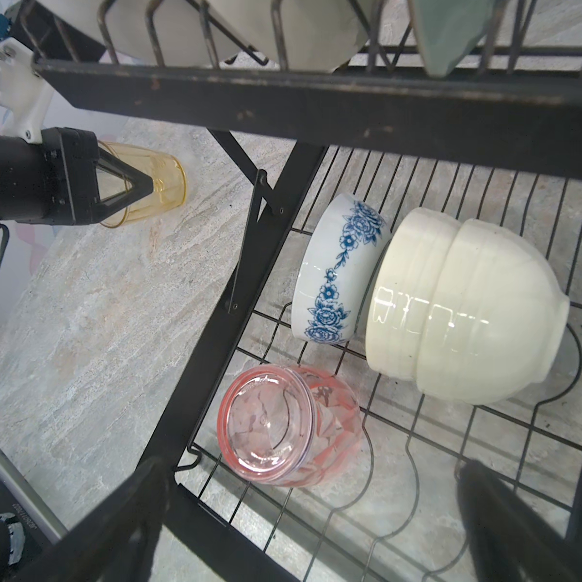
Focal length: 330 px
After rotating the image 180 degrees, is the pink tumbler at (x=284, y=423) on the left or right of the amber tumbler at (x=161, y=176)?

left

If the pink tumbler at (x=284, y=423) and the amber tumbler at (x=161, y=176) swapped places, would the pink tumbler at (x=284, y=423) end up closer to the camera than it is now?

no

Going straight to the pink tumbler at (x=284, y=423) from the amber tumbler at (x=161, y=176), does the wrist move toward the image's left or right side?

right

If this scene were split into depth-ordered layers for compositing, would the layer for the pink tumbler at (x=284, y=423) sit above the layer for the amber tumbler at (x=161, y=176)?

yes

